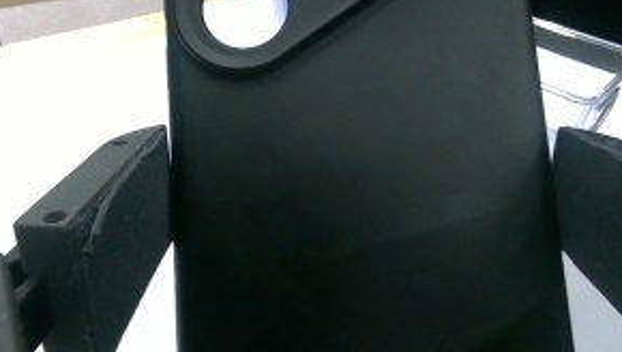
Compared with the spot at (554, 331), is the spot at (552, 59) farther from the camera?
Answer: yes
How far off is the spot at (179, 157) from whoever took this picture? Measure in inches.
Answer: 3.4 inches
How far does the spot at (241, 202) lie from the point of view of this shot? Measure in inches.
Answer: 3.2 inches
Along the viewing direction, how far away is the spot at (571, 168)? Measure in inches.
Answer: 3.3 inches
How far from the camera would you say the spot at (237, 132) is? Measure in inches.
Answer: 3.3 inches
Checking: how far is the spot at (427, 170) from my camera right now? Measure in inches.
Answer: 3.3 inches
